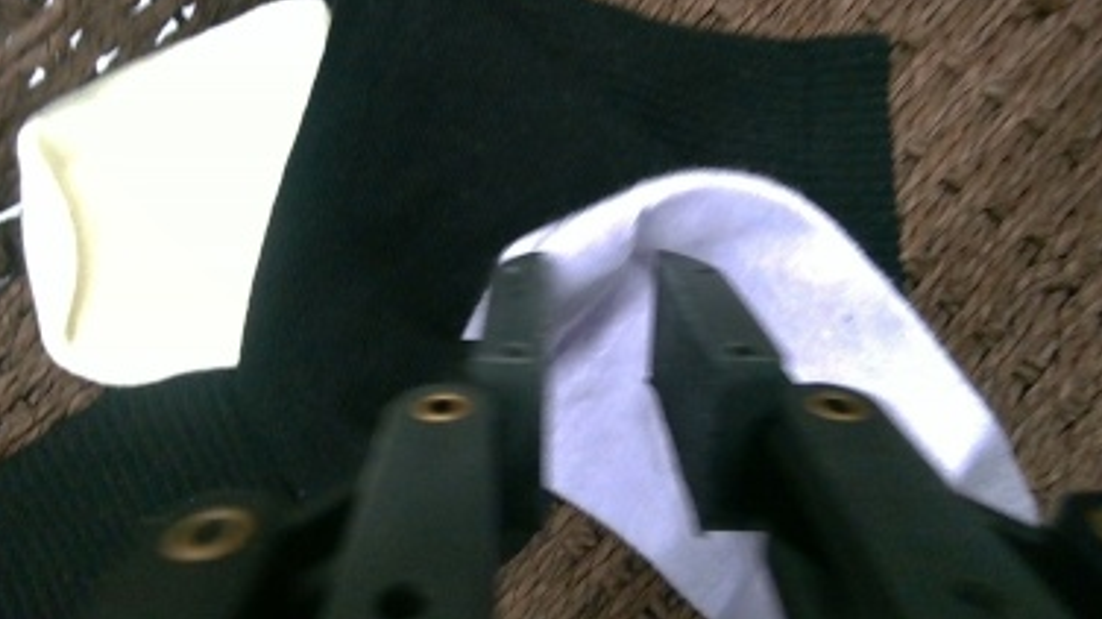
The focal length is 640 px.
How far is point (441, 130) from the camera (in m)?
0.132
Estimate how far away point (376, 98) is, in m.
0.130
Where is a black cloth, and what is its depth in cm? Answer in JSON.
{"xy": [508, 98], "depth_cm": 13.2}
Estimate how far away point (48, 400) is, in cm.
15.3
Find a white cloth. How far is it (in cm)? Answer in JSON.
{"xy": [156, 151], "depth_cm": 14.6}
